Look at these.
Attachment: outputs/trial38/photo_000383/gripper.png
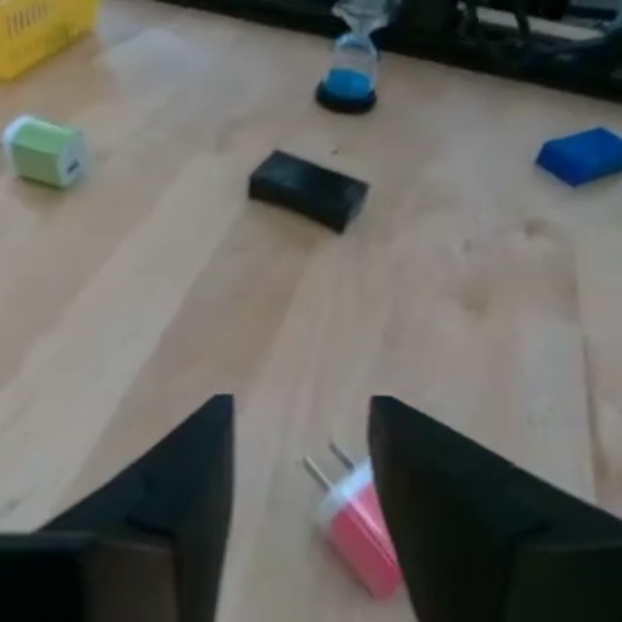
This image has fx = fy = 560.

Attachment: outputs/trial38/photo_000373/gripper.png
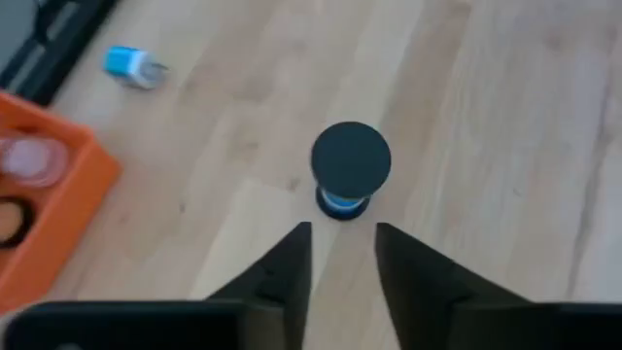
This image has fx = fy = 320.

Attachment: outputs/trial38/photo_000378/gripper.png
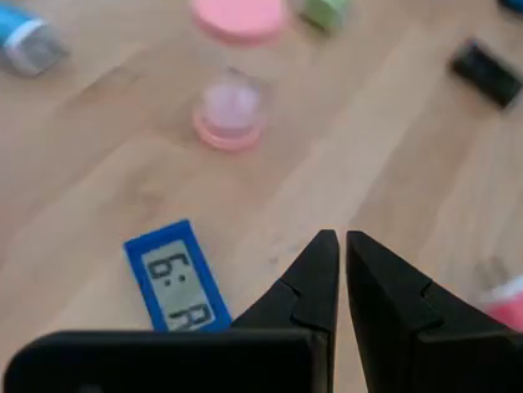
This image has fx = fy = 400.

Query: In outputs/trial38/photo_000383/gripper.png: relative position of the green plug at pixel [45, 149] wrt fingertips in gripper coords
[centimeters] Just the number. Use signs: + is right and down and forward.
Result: (-12.0, -3.8, 21.7)
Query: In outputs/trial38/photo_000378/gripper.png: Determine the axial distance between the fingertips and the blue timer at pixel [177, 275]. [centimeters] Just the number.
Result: 7.6
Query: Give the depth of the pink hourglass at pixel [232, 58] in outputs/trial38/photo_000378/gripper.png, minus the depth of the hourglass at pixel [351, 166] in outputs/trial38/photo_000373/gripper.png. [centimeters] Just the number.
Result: 12.0
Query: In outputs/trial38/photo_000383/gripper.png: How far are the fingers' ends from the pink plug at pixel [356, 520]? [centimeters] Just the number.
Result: 8.2
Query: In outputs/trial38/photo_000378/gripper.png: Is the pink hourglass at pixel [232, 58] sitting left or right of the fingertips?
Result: left
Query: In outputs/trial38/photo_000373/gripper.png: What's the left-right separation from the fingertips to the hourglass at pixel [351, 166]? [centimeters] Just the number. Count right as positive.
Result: 1.1
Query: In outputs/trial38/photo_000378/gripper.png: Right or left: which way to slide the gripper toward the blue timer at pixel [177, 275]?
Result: left
